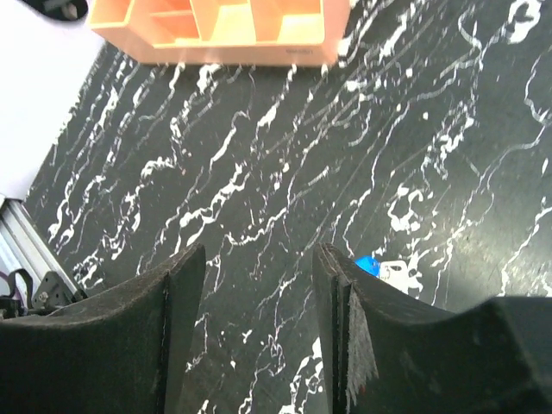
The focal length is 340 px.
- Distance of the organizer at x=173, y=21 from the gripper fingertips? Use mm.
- I estimate 397 mm.
